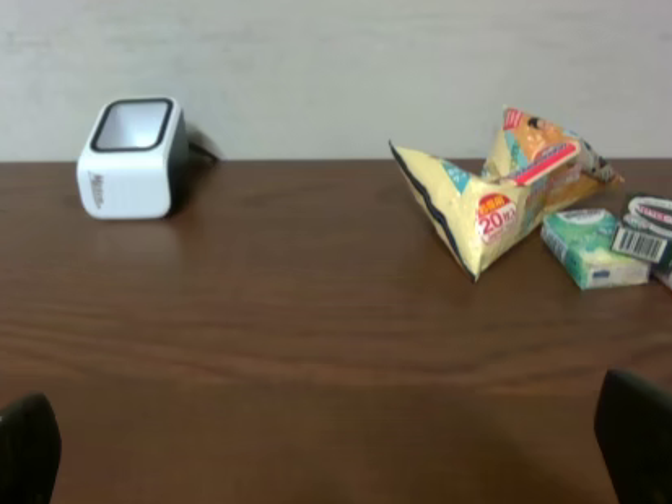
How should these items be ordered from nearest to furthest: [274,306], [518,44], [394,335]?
[394,335] < [274,306] < [518,44]

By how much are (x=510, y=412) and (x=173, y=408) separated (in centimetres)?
19.7

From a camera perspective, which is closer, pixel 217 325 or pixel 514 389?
pixel 514 389

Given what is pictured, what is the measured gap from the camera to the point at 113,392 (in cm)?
32.4

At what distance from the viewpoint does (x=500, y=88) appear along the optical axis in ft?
1.805

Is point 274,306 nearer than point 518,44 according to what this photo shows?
Yes

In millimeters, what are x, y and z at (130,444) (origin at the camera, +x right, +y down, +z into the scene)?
(-115, 108, 293)

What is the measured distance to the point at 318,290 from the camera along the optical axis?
16.08 inches

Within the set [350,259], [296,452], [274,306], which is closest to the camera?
[296,452]

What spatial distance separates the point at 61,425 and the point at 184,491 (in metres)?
0.093

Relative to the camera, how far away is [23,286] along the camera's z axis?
0.420 metres

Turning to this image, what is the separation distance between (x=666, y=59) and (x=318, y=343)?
45.4 centimetres

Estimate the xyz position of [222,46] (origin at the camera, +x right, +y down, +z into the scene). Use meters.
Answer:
(-0.120, -0.216, 0.544)

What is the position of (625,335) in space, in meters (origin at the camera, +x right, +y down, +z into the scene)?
(0.193, 0.056, 0.359)

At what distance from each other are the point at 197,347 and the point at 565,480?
232 mm

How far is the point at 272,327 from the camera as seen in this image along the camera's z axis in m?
0.373

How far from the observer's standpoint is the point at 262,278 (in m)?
0.422

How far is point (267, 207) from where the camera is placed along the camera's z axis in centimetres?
52.4

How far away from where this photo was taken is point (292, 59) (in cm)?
54.7

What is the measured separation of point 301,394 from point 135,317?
14.6 centimetres

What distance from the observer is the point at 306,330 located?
0.370 meters

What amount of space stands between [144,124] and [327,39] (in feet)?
0.668
